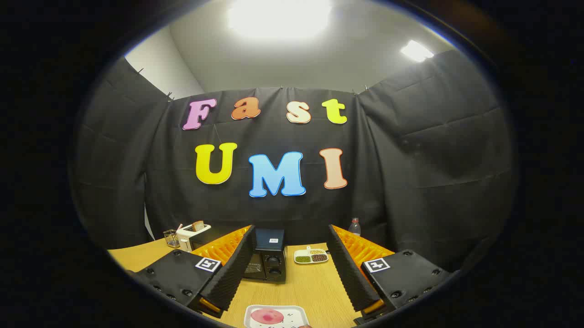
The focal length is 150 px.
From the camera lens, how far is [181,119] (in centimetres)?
95.1

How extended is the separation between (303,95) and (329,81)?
1.620 metres

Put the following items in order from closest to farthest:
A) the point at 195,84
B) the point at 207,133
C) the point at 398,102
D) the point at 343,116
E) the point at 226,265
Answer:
the point at 226,265, the point at 398,102, the point at 207,133, the point at 343,116, the point at 195,84

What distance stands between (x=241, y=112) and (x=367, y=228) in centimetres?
132.9

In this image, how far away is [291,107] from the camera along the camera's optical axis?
3.530ft

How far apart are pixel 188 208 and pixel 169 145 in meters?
0.612

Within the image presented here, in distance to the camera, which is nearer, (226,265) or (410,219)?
(226,265)

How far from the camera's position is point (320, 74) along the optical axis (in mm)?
2072

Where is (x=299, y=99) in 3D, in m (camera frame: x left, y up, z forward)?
(-0.026, 0.665, 1.106)

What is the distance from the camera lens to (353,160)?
3.251 ft

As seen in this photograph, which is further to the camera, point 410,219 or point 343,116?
point 343,116

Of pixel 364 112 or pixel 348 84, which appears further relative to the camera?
pixel 348 84

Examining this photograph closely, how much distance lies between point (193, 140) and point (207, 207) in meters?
0.578

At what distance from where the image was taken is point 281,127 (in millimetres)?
1018

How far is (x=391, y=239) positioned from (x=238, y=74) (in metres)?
3.333

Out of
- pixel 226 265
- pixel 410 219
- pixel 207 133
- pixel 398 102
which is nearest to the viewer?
pixel 226 265

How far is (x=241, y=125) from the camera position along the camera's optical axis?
100.1 cm

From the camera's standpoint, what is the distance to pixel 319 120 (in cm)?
106.2

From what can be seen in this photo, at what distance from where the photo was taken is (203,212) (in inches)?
31.55

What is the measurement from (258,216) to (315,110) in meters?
0.972

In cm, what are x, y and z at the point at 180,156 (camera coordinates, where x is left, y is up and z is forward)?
(86.9, 11.9, 87.0)

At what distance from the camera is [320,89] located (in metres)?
1.160

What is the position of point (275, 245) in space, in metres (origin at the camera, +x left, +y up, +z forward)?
(0.064, -0.268, 0.406)
